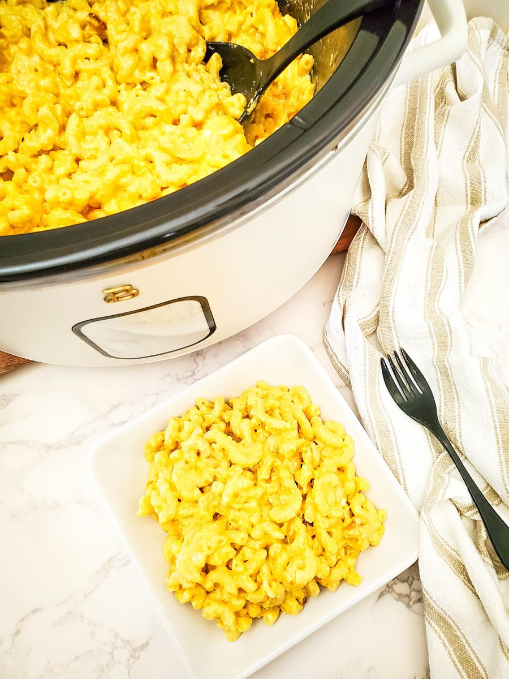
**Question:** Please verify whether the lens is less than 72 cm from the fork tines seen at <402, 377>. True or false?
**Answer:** true

